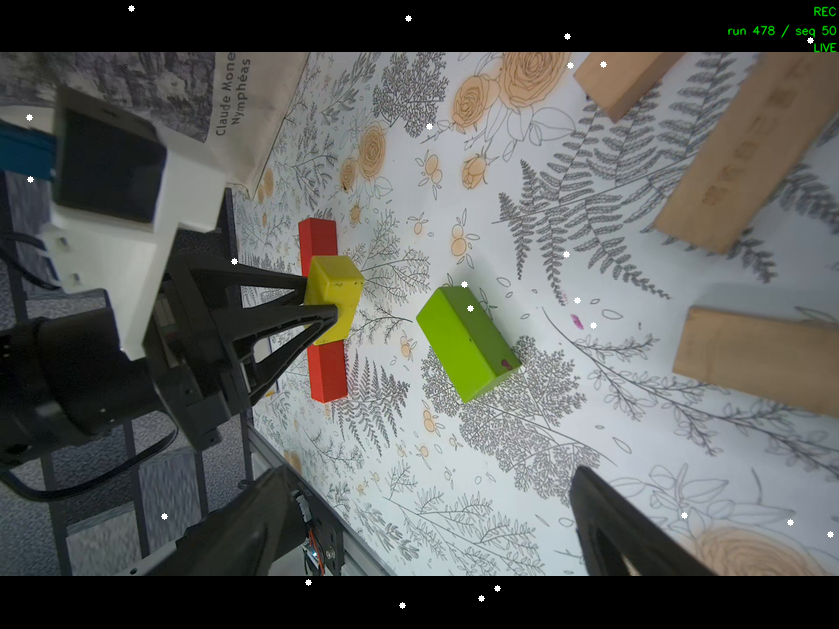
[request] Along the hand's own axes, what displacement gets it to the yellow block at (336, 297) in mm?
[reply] It needs 64 mm left, 5 mm up and 130 mm forward.
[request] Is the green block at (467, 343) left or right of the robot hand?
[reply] Right, that's it.
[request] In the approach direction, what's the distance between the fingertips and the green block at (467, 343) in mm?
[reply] Looks like 81 mm.
